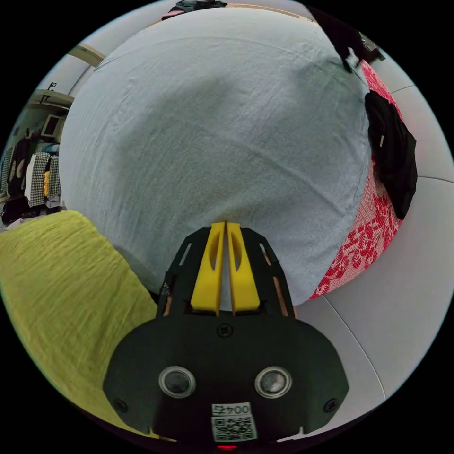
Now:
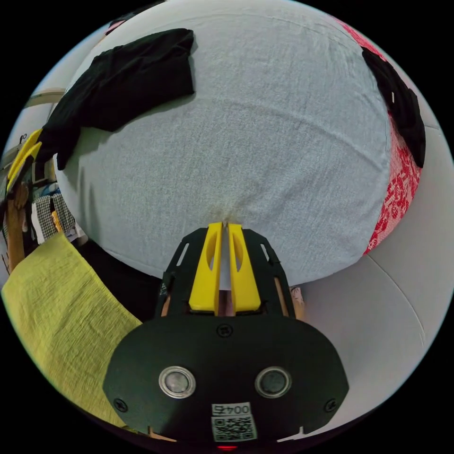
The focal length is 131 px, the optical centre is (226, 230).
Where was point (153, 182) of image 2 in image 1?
[124, 179]
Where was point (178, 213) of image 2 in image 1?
[134, 212]
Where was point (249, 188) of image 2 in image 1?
[192, 205]
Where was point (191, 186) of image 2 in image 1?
[148, 192]
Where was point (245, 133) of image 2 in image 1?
[201, 157]
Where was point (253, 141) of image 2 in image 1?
[206, 165]
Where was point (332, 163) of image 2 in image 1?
[280, 198]
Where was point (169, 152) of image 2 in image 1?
[141, 158]
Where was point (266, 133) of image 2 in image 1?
[218, 160]
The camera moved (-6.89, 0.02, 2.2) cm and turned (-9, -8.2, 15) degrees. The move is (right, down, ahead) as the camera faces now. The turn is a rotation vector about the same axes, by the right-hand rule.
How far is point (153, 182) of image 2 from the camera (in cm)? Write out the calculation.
Match in image 1: (124, 179)
Lens distortion: too large to triangulate
Depth ≈ 18.2 cm
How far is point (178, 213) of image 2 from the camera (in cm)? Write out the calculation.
Match in image 1: (134, 212)
Lens distortion: too large to triangulate
Depth ≈ 20.0 cm
